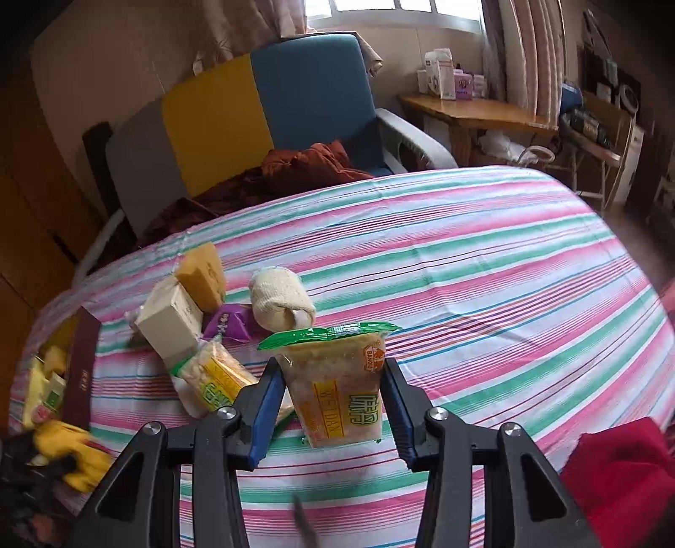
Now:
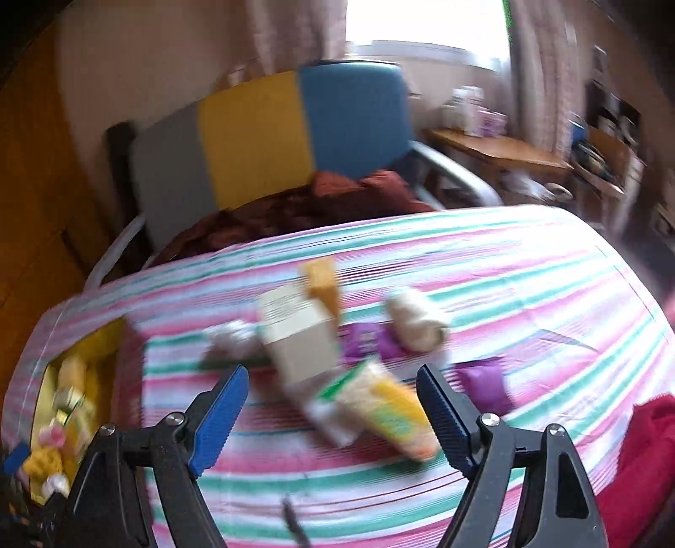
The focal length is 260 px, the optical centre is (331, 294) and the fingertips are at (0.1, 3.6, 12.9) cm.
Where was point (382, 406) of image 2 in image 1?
[211, 384]
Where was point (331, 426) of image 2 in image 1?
[183, 398]
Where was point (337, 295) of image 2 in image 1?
[205, 279]
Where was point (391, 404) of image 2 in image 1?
[218, 383]
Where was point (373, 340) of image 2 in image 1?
[226, 321]
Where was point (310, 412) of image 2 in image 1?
[174, 384]
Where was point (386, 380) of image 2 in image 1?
[219, 359]
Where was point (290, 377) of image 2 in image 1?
[159, 354]
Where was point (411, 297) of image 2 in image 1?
[267, 277]
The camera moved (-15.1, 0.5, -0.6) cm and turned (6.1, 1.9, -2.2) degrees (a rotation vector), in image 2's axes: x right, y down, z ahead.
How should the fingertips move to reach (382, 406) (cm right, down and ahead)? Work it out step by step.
Match in image 1: (211, 384)
Lens distortion: too large to triangulate
Depth ≈ 18.3 cm
Right of the camera ≈ 3.9 cm
Down from the camera ≈ 8.5 cm
Offset = (right, down, depth) - fingertips = (3.9, 8.5, 18.3) - (0.1, 3.6, 12.9) = (3.8, 4.9, 5.4) cm
Is that point where the fingertips would close? no
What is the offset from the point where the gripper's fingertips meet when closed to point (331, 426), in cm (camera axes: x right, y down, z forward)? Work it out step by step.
Match in image 1: (183, 398)
Lens distortion: too large to triangulate
Depth ≈ 19.4 cm
Right of the camera ≈ 0.0 cm
Down from the camera ≈ 10.8 cm
Offset = (right, down, depth) - fingertips = (0.0, 10.8, 19.4) - (0.1, 3.6, 12.9) = (-0.1, 7.2, 6.5) cm
Is that point where the fingertips would close? no
